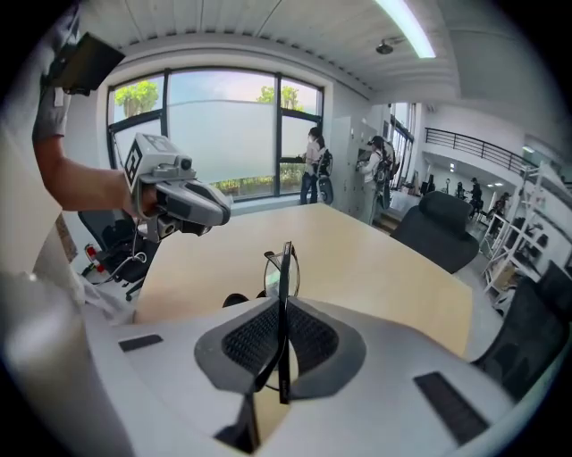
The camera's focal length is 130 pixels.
the spot at pixel (392, 261) compared to the spot at pixel (231, 121), nearer: The spot at pixel (392, 261)
the spot at pixel (281, 238) compared to the spot at pixel (386, 178), nearer: The spot at pixel (281, 238)
the spot at pixel (284, 186) compared to the spot at pixel (363, 261), nearer: The spot at pixel (363, 261)
the spot at pixel (178, 269) depth (from camera): 38.1 centimetres
the spot at pixel (178, 269) / the spot at pixel (231, 121) distance: 220.3 centimetres
